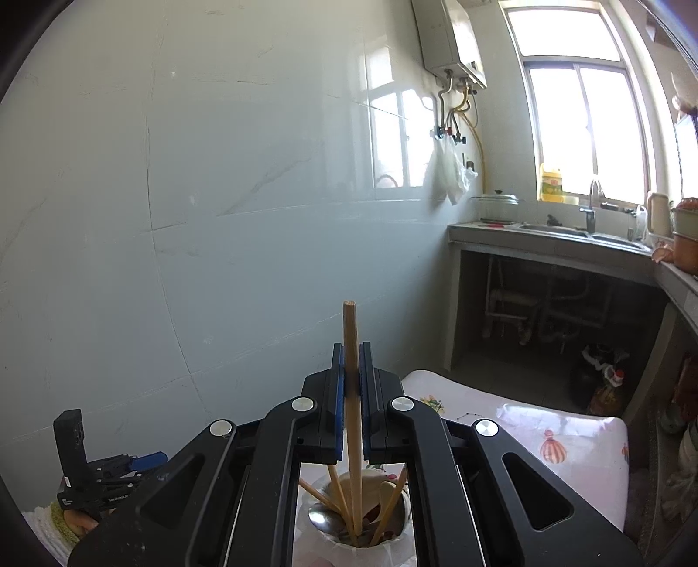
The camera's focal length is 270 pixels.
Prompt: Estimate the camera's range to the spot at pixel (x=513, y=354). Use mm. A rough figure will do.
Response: Approx. 1402 mm

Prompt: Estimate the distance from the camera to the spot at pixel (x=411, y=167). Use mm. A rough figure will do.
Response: Approx. 861 mm

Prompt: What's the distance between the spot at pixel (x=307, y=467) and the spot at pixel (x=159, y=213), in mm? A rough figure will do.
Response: Approx. 526 mm

